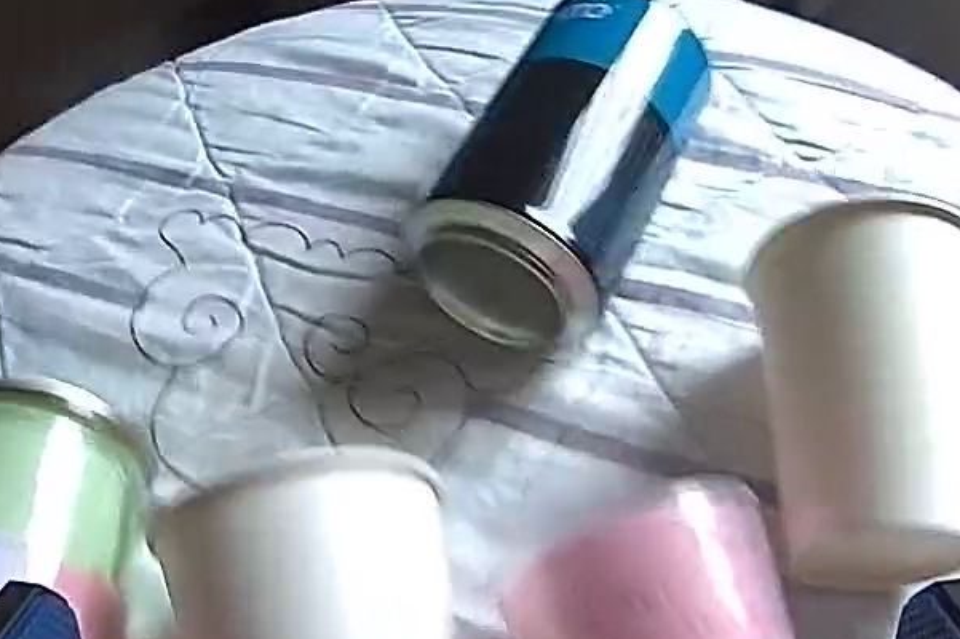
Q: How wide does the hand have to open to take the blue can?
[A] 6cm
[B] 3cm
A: A
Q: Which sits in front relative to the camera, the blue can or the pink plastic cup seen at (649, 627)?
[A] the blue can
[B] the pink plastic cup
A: B
